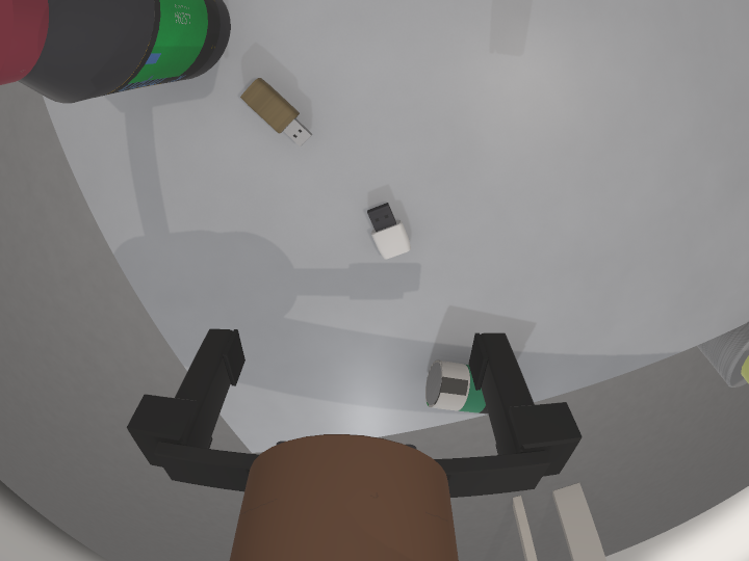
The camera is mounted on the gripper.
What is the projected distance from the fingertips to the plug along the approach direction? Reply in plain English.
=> The forward distance from the fingertips along the gripper's pointing direction to the plug is 0.057 m.
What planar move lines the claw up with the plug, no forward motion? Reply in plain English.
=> Lining up the fingers on the plug means moving them 0.038 m left and 0.095 m up.
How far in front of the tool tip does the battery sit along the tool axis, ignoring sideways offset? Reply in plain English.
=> In the gripper's forward direction, the gap from the tips to the battery measures 0.041 m.
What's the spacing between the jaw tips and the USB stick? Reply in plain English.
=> The USB stick lies roughly 0.070 m from the fingertips.
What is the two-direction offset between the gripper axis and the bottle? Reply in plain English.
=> To center the bottle on the tool axis, the gripper moves 0.068 m left and 0.130 m up.
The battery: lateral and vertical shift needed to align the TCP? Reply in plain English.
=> To line the gripper up with the battery, it should move 0.059 m right and 0.071 m down.
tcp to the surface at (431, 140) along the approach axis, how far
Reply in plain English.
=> Along the gripper's pointing direction, the surface at (431, 140) lies ahead of the fingertips by 0.069 m.
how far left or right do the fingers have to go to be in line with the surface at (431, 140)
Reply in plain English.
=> The lateral shift required before the jaws line up with the surface at (431, 140) is 0.037 m right.
